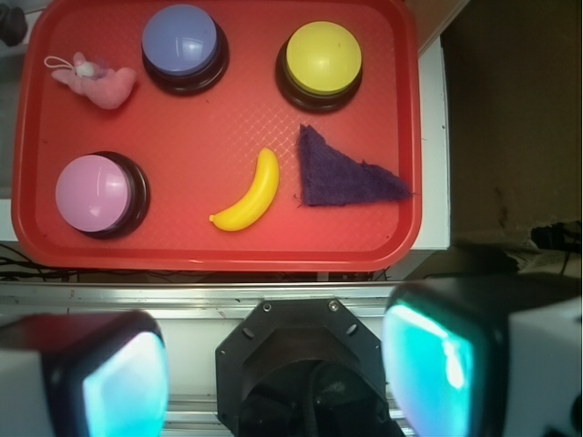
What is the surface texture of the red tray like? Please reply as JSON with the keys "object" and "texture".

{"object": "red tray", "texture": "fine raised crisscross pattern"}

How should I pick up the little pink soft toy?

Grip it gently around its soft body, taking care not to snag the thin loop of string.

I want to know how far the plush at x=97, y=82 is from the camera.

Close to 27.3 cm.

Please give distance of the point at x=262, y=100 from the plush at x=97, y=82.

My estimate is 15.9 cm.

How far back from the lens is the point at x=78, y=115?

29.1 cm, roughly.

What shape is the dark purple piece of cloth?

Roughly triangular

